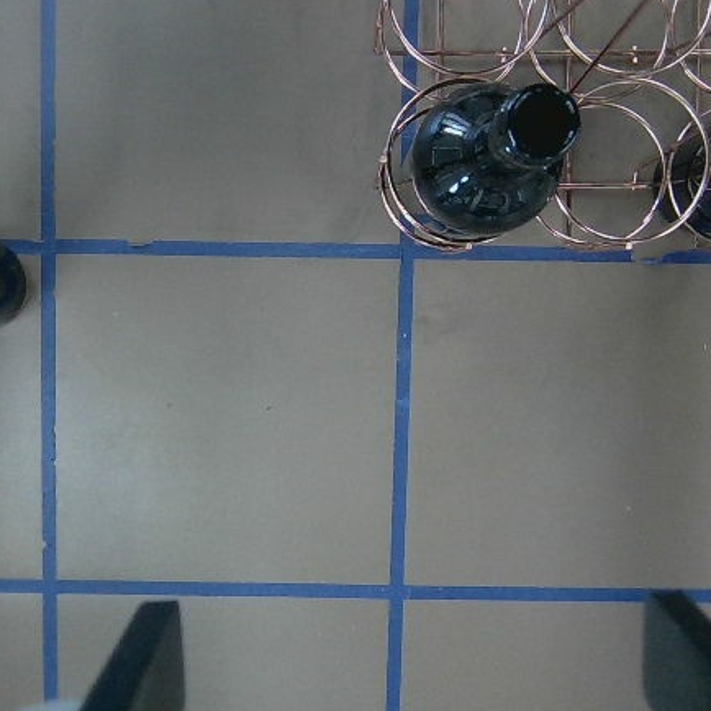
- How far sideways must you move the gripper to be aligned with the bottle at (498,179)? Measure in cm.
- right 5.2 centimetres
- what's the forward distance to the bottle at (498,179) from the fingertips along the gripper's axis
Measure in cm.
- approximately 18.0 centimetres
